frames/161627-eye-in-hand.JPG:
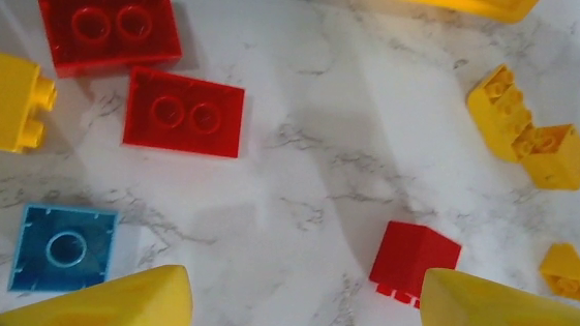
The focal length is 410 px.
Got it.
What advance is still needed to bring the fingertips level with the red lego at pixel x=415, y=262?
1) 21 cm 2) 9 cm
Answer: 2
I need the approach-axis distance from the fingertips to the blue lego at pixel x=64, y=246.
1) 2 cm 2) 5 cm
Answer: 2
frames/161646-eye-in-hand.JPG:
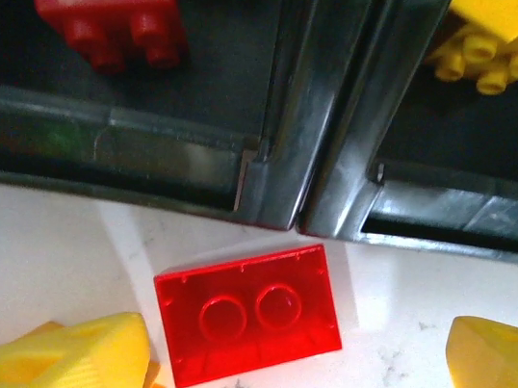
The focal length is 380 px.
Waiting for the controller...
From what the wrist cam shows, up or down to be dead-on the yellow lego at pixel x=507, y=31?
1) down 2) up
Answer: 2
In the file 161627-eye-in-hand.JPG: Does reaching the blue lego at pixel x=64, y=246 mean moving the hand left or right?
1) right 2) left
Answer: 2
